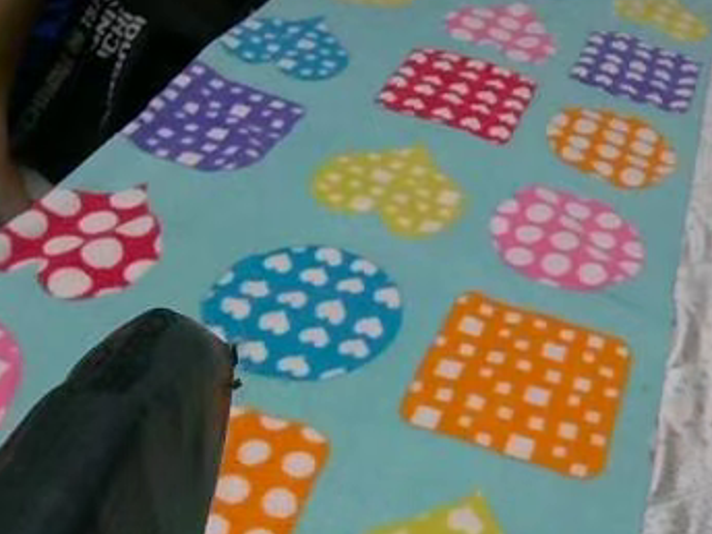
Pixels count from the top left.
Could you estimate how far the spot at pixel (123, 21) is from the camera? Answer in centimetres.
About 115.3cm.

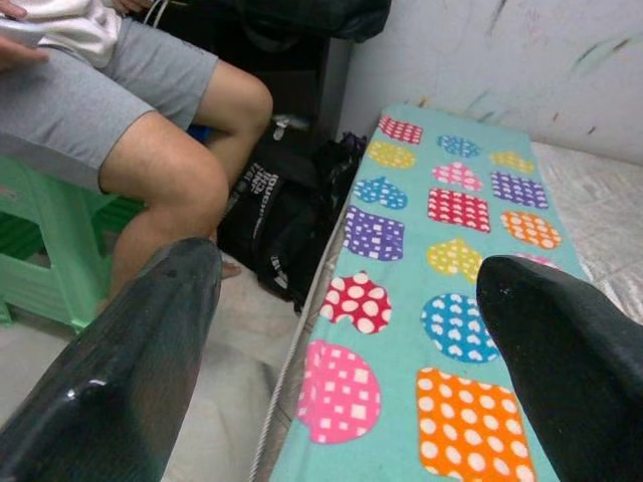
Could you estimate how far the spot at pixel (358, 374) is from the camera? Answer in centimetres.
About 54.3cm.

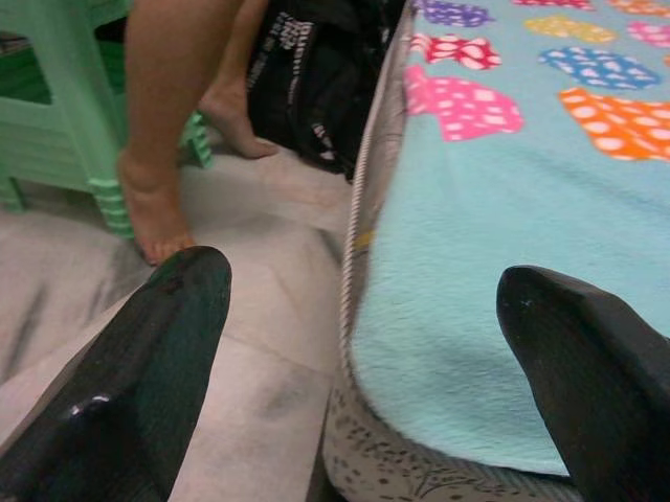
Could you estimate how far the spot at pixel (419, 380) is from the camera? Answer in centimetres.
About 18.9cm.

